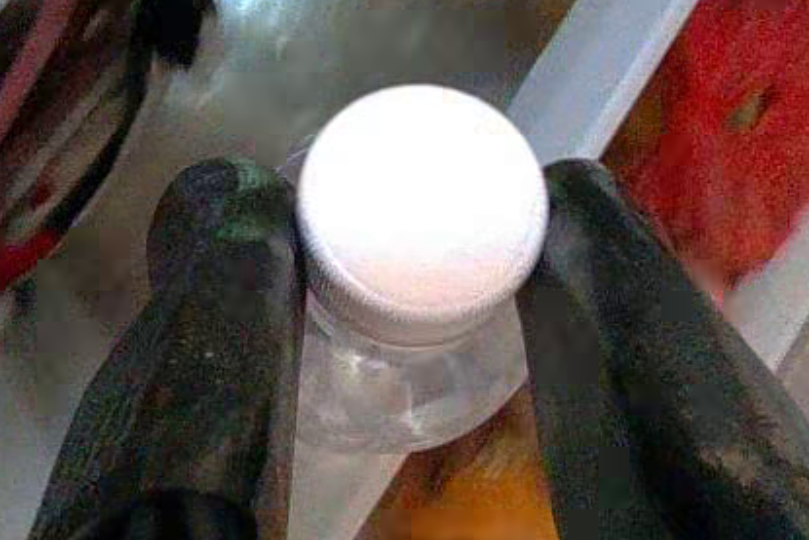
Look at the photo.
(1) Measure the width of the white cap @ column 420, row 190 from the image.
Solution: 28 mm.
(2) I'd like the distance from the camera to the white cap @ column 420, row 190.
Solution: 89 mm.
